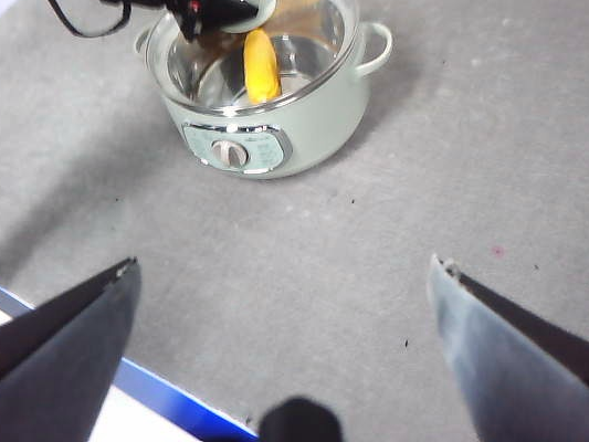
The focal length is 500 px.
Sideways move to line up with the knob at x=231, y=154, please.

left 2.5 inches

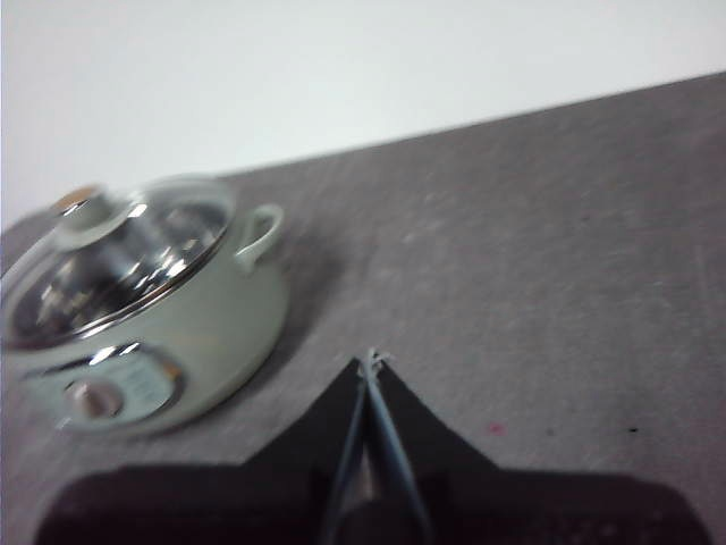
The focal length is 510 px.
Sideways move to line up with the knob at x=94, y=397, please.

left 8.0 inches

